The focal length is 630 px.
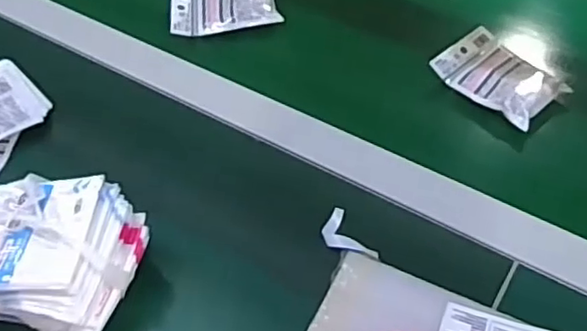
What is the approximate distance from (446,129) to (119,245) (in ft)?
1.575

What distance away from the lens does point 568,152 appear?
2.553 feet

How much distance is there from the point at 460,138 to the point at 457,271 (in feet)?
1.092

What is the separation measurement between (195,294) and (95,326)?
0.289 feet

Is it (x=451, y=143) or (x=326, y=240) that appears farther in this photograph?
(x=451, y=143)

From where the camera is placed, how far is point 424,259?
22.49 inches

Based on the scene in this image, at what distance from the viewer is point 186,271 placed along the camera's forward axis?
0.602 meters

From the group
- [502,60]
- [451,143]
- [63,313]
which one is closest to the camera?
[63,313]

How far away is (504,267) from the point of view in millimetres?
552

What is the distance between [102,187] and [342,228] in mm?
215

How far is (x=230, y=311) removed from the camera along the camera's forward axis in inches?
22.66

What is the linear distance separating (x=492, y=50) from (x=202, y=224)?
1.225 feet

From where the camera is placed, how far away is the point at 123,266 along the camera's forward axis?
1.822 feet

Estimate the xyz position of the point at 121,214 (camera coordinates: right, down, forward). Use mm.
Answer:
(-142, 41, 553)

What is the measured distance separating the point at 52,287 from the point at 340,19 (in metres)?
0.520

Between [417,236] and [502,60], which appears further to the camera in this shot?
[502,60]

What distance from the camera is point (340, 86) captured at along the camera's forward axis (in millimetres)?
887

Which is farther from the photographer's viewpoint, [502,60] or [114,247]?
[502,60]

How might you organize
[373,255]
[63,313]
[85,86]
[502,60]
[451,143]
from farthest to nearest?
1. [451,143]
2. [85,86]
3. [502,60]
4. [373,255]
5. [63,313]

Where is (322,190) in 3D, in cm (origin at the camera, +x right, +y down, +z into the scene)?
(3.0, 2.4, 62.8)

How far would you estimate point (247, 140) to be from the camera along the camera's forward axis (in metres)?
0.675

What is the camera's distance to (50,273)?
52.4cm

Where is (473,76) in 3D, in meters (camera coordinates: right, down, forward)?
(0.201, -0.099, 0.687)
